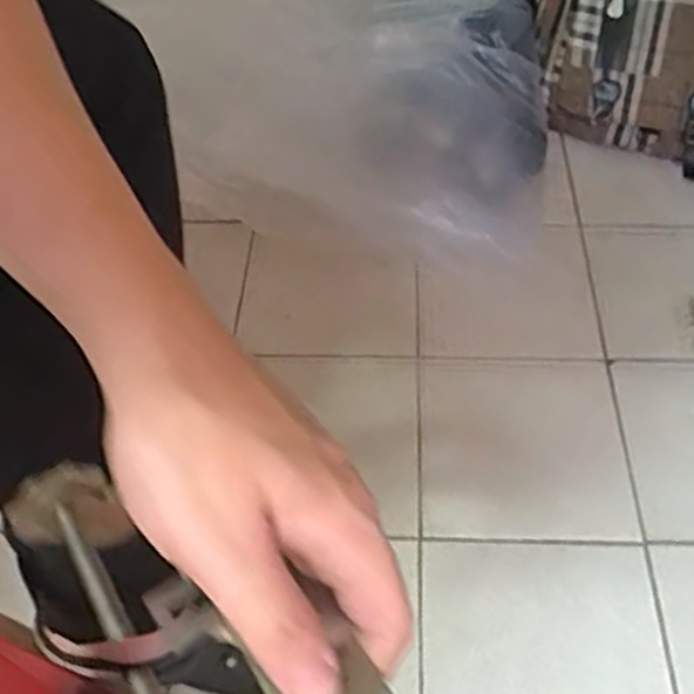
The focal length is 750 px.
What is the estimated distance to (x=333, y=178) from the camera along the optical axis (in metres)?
0.793

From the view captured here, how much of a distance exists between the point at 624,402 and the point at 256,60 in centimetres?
51.5

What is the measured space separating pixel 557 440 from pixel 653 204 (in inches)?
13.72

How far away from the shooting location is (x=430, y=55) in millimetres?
820

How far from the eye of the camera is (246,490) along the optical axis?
21.1 centimetres

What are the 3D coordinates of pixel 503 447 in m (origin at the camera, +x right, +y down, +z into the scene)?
(0.152, 0.096, 0.731)

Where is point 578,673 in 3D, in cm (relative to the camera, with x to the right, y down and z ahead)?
(18.4, 25.7, 60.5)

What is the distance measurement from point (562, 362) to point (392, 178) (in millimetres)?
263

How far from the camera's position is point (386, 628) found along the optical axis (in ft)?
0.768

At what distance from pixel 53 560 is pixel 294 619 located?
0.327 metres

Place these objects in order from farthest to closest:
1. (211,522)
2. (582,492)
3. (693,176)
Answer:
1. (693,176)
2. (582,492)
3. (211,522)

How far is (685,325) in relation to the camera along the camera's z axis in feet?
2.586

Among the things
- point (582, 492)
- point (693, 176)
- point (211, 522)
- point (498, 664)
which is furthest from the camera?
point (693, 176)

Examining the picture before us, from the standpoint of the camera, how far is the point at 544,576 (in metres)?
0.652

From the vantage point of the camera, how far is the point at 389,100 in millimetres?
887

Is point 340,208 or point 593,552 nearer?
point 593,552

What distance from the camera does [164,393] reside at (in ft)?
0.705

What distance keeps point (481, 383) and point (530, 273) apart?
0.154 m

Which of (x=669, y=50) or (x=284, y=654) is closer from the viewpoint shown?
(x=284, y=654)

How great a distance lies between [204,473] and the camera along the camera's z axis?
20.9cm

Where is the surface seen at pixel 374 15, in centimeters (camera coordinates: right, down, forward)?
(3.2, -38.4, 85.1)

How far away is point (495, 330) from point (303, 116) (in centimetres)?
30.3
